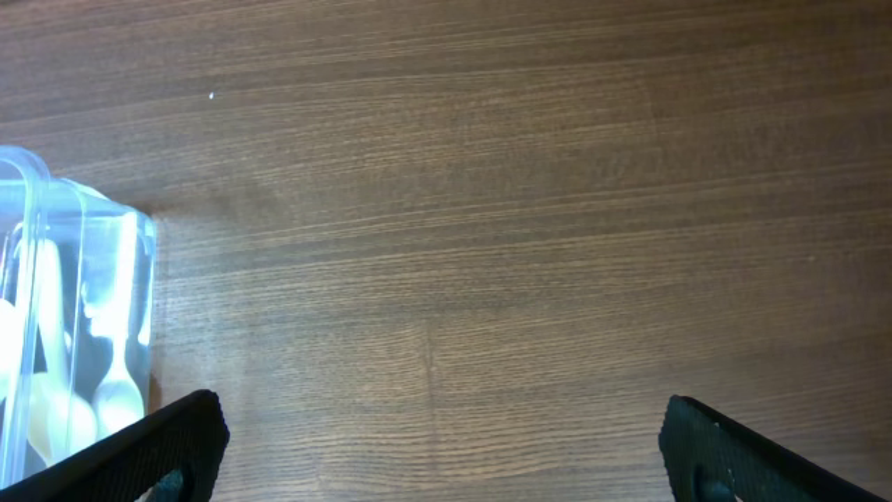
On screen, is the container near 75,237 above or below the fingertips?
above
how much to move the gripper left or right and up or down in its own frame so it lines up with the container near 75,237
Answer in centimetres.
25.4 centimetres left, then 5.0 centimetres down
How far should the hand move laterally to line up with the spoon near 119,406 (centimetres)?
21.0 centimetres left
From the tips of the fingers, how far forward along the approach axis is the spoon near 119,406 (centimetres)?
about 14.8 centimetres
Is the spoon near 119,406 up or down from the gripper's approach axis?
down
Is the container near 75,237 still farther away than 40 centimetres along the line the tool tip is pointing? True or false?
false
